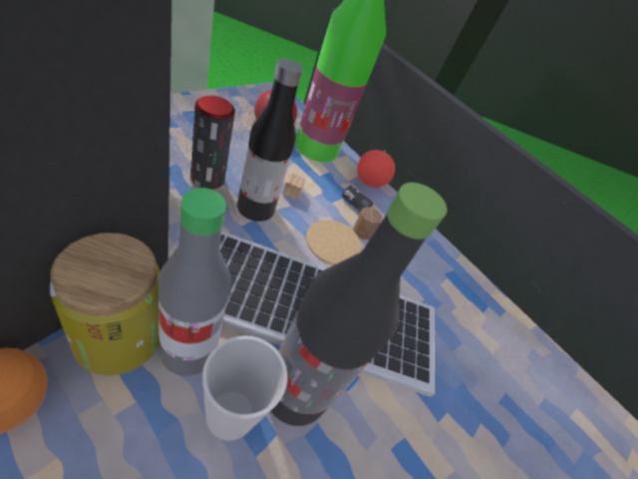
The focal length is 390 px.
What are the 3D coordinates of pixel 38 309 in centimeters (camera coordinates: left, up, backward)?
(26.4, -6.6, -36.8)

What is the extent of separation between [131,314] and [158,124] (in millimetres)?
163

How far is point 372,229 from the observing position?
2.020 ft

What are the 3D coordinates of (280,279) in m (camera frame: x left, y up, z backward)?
(0.050, -0.053, -0.513)

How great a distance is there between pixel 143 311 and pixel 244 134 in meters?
0.465

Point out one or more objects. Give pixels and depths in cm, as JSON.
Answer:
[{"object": "jar", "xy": [108, 301], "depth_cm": 31.0}, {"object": "coaster", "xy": [332, 240], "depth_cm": 60.5}, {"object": "battery", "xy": [356, 199], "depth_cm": 66.1}, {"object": "bottle", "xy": [270, 146], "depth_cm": 49.2}]

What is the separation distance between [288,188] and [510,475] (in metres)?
0.482

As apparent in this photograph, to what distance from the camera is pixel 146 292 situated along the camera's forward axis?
0.331 metres

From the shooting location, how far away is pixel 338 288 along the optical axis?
0.909 ft

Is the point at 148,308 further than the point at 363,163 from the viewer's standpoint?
No

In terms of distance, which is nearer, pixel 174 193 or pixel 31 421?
pixel 31 421

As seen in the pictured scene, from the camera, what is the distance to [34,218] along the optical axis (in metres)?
0.301

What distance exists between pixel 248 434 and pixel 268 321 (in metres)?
0.123

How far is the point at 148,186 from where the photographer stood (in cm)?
37.4

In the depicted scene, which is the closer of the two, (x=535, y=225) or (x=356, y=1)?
(x=356, y=1)

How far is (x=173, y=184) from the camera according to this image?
593 mm

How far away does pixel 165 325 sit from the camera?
351 mm

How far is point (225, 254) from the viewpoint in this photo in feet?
1.687
